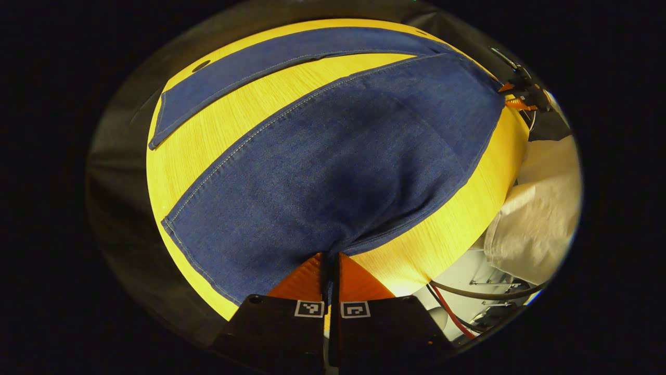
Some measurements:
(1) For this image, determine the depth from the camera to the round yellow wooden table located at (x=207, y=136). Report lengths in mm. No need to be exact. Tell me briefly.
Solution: The depth is 138 mm.
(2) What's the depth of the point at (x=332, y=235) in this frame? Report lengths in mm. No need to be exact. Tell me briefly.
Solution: I'd estimate 130 mm.
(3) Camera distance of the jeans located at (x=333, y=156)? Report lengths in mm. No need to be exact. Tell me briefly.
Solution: Roughly 137 mm from the viewpoint.
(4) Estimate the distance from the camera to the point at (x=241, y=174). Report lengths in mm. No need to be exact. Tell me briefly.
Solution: Maybe 131 mm.
